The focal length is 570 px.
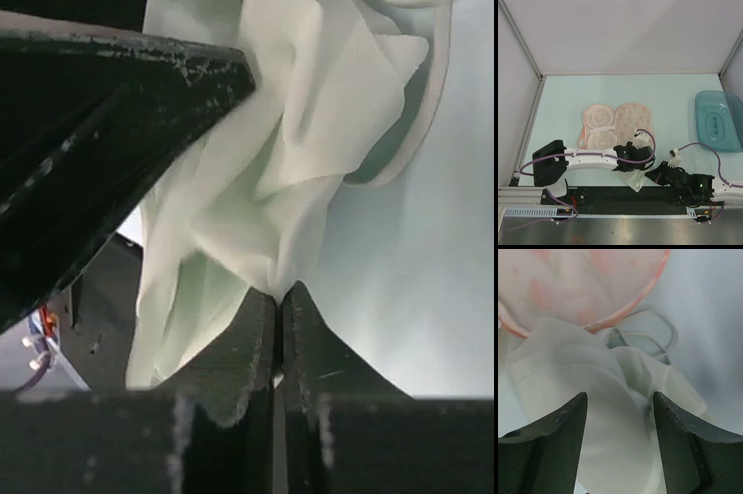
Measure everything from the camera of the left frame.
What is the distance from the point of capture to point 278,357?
99mm

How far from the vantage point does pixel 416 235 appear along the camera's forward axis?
6.37 inches

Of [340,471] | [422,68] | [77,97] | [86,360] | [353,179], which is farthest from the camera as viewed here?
[86,360]

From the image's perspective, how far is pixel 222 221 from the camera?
14.4 cm

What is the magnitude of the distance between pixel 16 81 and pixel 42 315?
0.40 meters

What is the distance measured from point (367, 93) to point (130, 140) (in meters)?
0.06

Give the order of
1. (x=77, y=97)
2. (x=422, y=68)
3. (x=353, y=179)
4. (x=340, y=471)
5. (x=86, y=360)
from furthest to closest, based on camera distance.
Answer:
(x=86, y=360) → (x=353, y=179) → (x=422, y=68) → (x=77, y=97) → (x=340, y=471)

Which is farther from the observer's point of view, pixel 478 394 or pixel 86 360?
pixel 86 360

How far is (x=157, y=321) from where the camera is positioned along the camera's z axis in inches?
6.34

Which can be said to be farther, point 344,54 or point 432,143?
point 432,143

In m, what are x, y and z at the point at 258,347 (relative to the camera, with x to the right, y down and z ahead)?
(0.002, 0.017, 0.098)

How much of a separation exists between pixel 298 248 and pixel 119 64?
56mm

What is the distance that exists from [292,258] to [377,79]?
0.152 feet

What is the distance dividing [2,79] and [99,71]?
0.02 metres

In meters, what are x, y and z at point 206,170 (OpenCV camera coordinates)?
(-0.010, -0.020, 0.144)

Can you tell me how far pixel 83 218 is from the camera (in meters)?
0.13

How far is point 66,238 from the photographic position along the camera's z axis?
12.7 centimetres

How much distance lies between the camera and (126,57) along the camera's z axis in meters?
0.12

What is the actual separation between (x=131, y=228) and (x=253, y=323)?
226mm

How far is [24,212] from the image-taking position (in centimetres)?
12.1

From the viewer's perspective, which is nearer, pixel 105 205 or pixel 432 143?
pixel 105 205

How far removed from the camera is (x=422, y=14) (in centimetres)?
14.7

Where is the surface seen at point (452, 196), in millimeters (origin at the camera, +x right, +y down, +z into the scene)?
(56, -14, 149)
